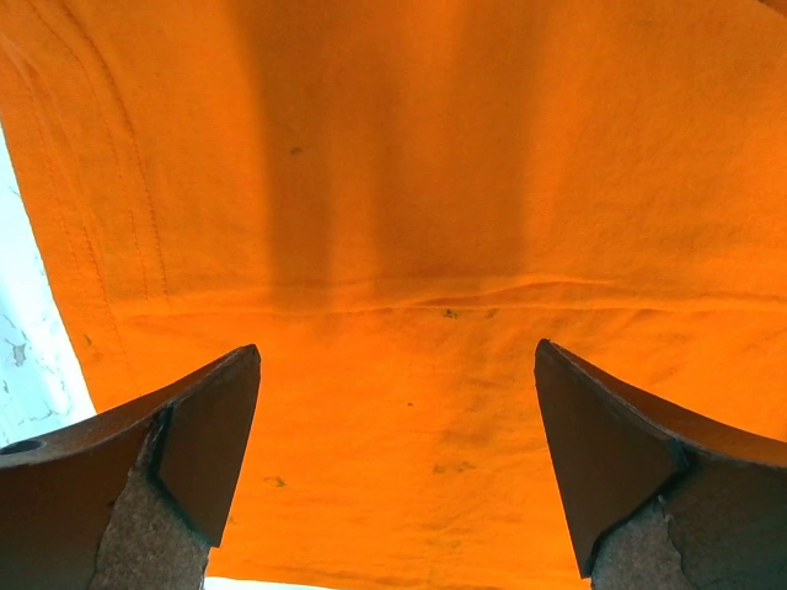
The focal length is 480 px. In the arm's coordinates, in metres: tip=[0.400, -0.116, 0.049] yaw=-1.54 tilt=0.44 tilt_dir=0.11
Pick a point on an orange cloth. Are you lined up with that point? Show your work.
Orange cloth: at (389, 193)
Where the gripper would land: (399, 310)
Gap right in the picture ≈ -0.003 m
Gap up in the picture ≈ 0.044 m
Picture right, in the arm's axes = (cos(yaw), sin(yaw)) = (cos(-1.54), sin(-1.54)) = (0.031, -1.000)
Picture up, in the arm's axes = (-sin(yaw), cos(yaw)) = (1.000, 0.031)
Move = gap right * picture right + gap up * picture up = -0.003 * (0.031, -1.000) + 0.044 * (1.000, 0.031) = (0.044, 0.004) m
Goal = tip + move = (0.400, -0.116) + (0.044, 0.004) = (0.444, -0.112) m
Distance to move = sqrt(0.044^2 + 0.004^2) = 0.044 m
Lined up (within 0.02 m)? 0.044 >= 0.02, so no
